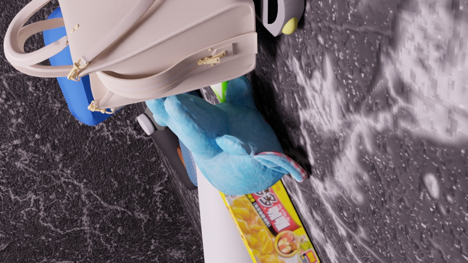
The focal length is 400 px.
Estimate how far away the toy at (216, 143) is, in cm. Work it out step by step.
Endpoints: (146, 101), (306, 177)
Actual span ≈ 19.0 cm
Span in pixels = sqrt((306 - 146)^2 + (177 - 101)^2) = 177 px
Distance = focal length * actual span / span in pixels = 400 * 19.0 / 177 = 42.9 cm
